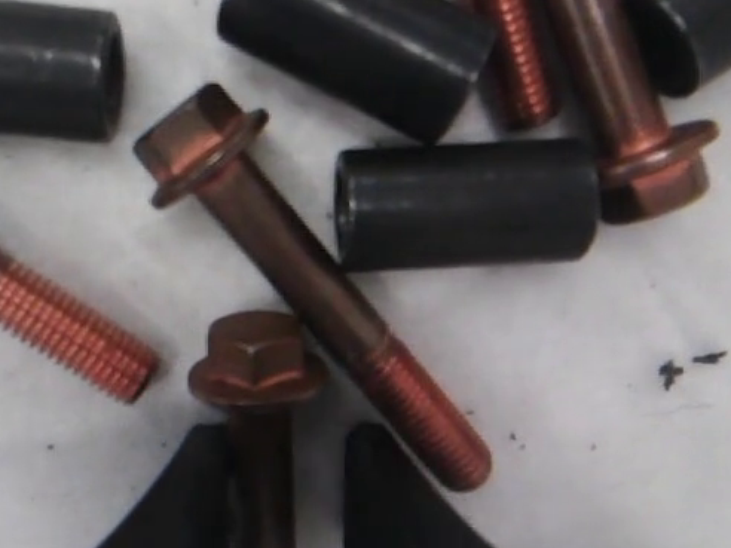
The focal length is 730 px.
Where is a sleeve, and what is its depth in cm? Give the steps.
Position in the image: (467, 204)
Edge pixels: (335, 210), (599, 196)
Span in the image = √((599 - 335)² + (210 - 196)²) = 264 px
Actual span ≈ 3.8 cm
Distance from the camera = focal length × actual span / span in the image = 730 × 3.8 / 264 = 10.5 cm
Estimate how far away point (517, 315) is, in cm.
13.0
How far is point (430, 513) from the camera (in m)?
0.09
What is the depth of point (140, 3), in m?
0.11
